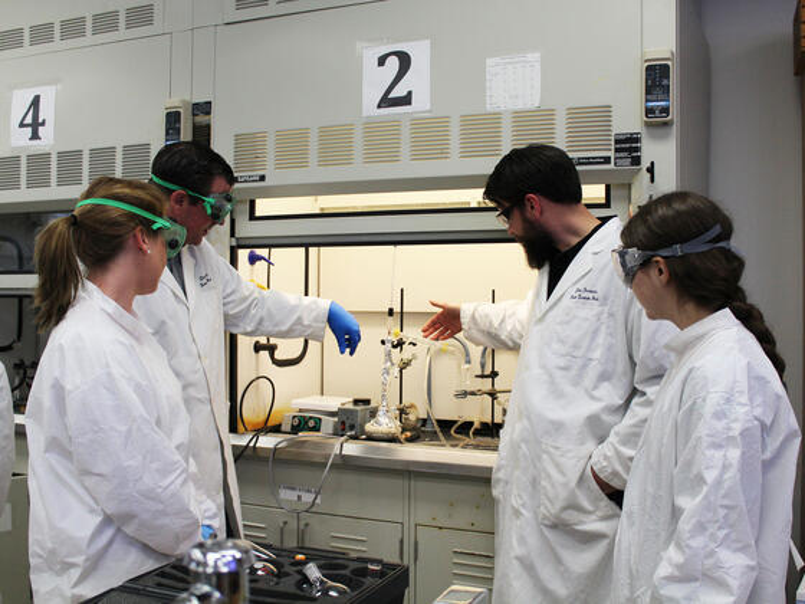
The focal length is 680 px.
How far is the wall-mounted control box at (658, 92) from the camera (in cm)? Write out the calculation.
Edges: (658, 51), (658, 124)
Actual size ≈ 22.0 cm
Size in pixels = 124 - 51 = 73 px
Depth = focal length * actual size / size in pixels = 680 * 22.0 / 73 = 204.9 cm
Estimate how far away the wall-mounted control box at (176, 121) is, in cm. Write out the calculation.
Edges: (177, 99), (178, 142)
Actual size ≈ 16.1 cm
Size in pixels = sqrt((178 - 177)^2 + (142 - 99)^2) = 43 px
Depth = focal length * actual size / size in pixels = 680 * 16.1 / 43 = 254.6 cm
